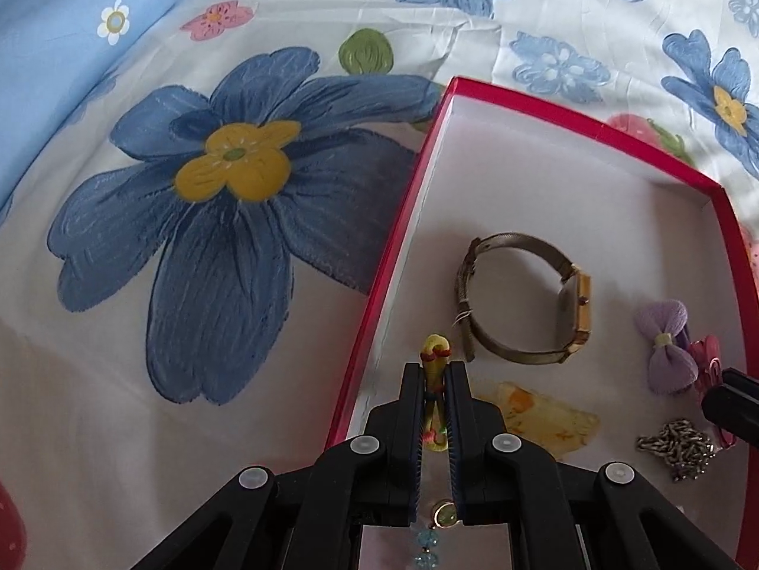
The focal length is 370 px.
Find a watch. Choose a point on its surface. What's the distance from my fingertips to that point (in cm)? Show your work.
Where the fingertips would meet: at (432, 376), depth ≈ 13.1 cm
Watch: at (576, 285), depth ≈ 14.6 cm
Ahead = object depth − fingertip depth = 14.6 − 13.1 = 1.5 cm
Right of the fingertips ≈ 6.1 cm
Down from the fingertips ≈ -3.3 cm
Distance = √(ahead² + right² + down²) = √(1.5² + 6.1² + (-3.3)²) = 7.1 cm
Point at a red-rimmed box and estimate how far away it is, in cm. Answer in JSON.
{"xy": [497, 157], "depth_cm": 20.0}
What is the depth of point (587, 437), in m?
0.125
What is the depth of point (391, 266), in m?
0.138
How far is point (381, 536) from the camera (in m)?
0.108
